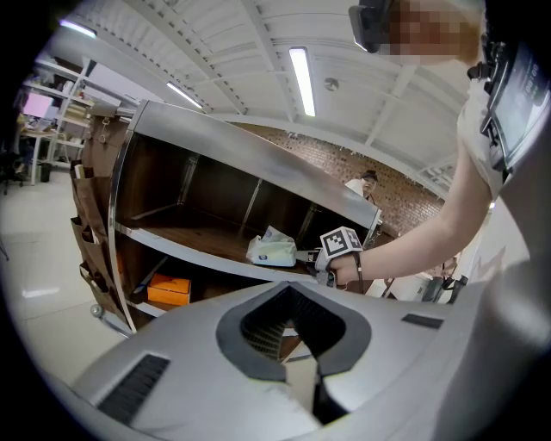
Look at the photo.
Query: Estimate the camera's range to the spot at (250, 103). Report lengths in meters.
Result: Roughly 2.56 meters
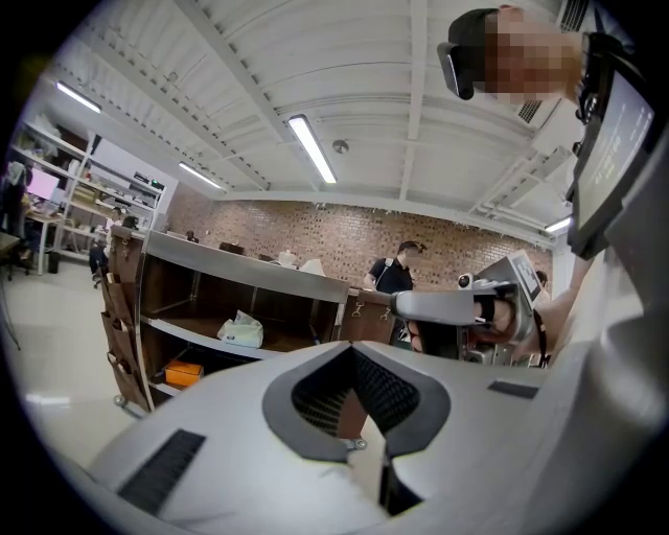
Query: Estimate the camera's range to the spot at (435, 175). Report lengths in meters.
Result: Roughly 2.42 meters
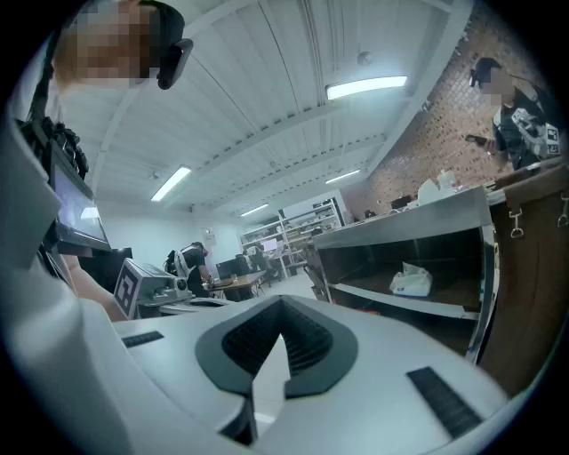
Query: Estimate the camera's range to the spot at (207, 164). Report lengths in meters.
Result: Roughly 2.64 meters
